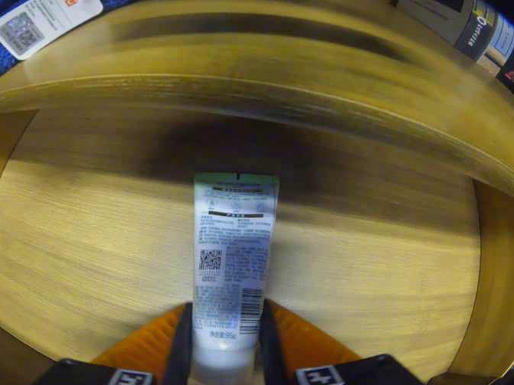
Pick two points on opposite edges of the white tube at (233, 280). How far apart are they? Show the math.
Actual span ≈ 3.6 cm
Endpoints: (194, 279), (266, 282)
Apparent span = √((266 − 194)² + (282 − 279)²) = 72 px
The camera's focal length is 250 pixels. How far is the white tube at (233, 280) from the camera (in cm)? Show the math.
Depth = focal length × actual span / apparent span = 250 × 3.6 / 72 = 12.5 cm
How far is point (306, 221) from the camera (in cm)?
16.4
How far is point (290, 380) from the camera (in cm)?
6.2
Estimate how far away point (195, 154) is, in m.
0.177
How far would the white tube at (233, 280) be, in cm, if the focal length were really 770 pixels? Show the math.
Depth = focal length × actual span / apparent span = 770 × 3.6 / 72 = 38.5 cm
